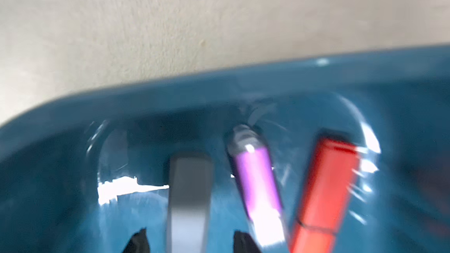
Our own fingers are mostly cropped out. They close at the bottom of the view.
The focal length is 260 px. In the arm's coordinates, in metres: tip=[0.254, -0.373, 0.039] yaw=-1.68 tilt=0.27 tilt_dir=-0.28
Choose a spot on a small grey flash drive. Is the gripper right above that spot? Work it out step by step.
Small grey flash drive: at (190, 171)
Spot straight below the gripper: (196, 224)
Gap right in the picture ≈ -0.001 m
Gap up in the picture ≈ 0.020 m
Picture right, in the arm's axes = (cos(yaw), sin(yaw)) = (cos(-1.68), sin(-1.68)) = (-0.109, -0.994)
Picture up, in the arm's axes = (-sin(yaw), cos(yaw)) = (0.994, -0.109)
Move = gap right × picture right + gap up × picture up = -0.001 × (-0.109, -0.994) + 0.020 × (0.994, -0.109) = (0.020, -0.001) m
New position = tip + move = (0.254, -0.373) + (0.020, -0.001) = (0.274, -0.374) m
Distance to move = √(0.020² + (-0.001)²) = 0.02002 m
Lined up (within 0.02 m)? 0.02002 ≥ 0.02, so no
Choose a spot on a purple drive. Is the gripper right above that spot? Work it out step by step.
Purple drive: at (248, 148)
Spot straight below the gripper: (196, 224)
Gap right in the picture ≈ 0.022 m
Gap up in the picture ≈ 0.029 m
Picture right, in the arm's axes = (cos(yaw), sin(yaw)) = (cos(-1.68), sin(-1.68)) = (-0.109, -0.994)
Picture up, in the arm's axes = (-sin(yaw), cos(yaw)) = (0.994, -0.109)
Move = gap right × picture right + gap up × picture up = 0.022 × (-0.109, -0.994) + 0.029 × (0.994, -0.109) = (0.026, -0.025) m
New position = tip + move = (0.254, -0.373) + (0.026, -0.025) = (0.280, -0.398) m
Distance to move = √(0.026² + (-0.025)²) = 0.036 m
Lined up (within 0.02 m)? 0.036 ≥ 0.02, so no
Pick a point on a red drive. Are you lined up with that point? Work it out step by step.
Red drive: at (326, 199)
Spot straight below the gripper: (196, 224)
Gap right in the picture ≈ 0.057 m
Gap up in the picture ≈ 0.006 m
Picture right, in the arm's axes = (cos(yaw), sin(yaw)) = (cos(-1.68), sin(-1.68)) = (-0.109, -0.994)
Picture up, in the arm's axes = (-sin(yaw), cos(yaw)) = (0.994, -0.109)
Move = gap right × picture right + gap up × picture up = 0.057 × (-0.109, -0.994) + 0.006 × (0.994, -0.109) = (0.000, -0.057) m
New position = tip + move = (0.254, -0.373) + (0.000, -0.057) = (0.254, -0.430) m
Distance to move = √(0.000² + (-0.057)²) = 0.057 m
Lined up (within 0.02 m)? 0.057 ≥ 0.02, so no
